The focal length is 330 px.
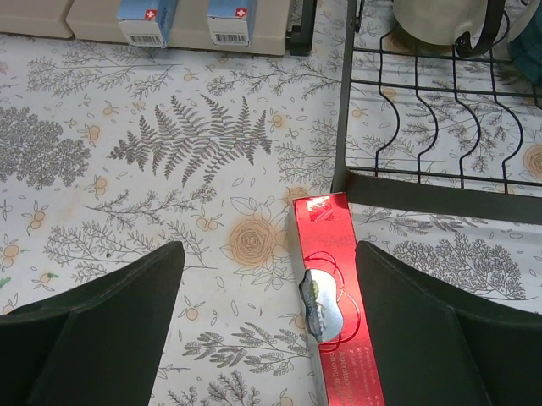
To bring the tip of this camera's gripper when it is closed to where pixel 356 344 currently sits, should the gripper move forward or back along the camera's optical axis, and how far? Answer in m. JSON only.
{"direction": "forward", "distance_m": 0.066}

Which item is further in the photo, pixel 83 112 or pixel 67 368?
pixel 83 112

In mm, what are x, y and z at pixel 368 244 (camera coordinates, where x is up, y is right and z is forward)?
(-15, 40, 138)

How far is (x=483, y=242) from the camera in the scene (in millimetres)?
282

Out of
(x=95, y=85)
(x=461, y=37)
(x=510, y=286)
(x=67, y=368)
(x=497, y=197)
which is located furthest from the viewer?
(x=95, y=85)

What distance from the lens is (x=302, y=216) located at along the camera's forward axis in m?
0.245

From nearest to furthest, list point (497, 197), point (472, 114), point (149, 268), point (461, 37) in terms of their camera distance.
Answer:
1. point (149, 268)
2. point (497, 197)
3. point (461, 37)
4. point (472, 114)

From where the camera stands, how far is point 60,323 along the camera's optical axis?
0.066 meters

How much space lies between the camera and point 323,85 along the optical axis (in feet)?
1.109

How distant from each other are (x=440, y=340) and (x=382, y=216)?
0.745ft

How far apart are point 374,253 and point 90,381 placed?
0.097 metres

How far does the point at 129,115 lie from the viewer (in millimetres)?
332

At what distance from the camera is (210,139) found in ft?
1.053

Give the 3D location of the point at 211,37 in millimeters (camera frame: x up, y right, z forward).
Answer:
(159, -56, 311)

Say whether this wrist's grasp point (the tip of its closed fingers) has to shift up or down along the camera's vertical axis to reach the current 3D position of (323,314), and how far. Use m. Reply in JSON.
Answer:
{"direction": "down", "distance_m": 0.053}

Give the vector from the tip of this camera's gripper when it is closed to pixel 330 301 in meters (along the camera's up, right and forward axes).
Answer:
(-0.045, 0.042, 0.076)

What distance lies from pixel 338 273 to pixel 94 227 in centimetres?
21.6

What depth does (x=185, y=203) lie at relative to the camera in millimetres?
300

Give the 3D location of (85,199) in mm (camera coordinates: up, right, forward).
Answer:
(7, -171, 304)

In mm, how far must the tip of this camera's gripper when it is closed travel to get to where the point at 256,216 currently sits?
147

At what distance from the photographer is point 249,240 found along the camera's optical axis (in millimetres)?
288

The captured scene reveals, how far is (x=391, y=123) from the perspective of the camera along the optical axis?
0.321 meters

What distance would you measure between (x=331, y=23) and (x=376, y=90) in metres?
0.098

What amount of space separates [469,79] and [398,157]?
12.1 cm

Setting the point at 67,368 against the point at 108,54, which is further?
the point at 108,54

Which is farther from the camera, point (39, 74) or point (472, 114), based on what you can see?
point (39, 74)

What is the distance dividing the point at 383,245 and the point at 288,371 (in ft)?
0.420
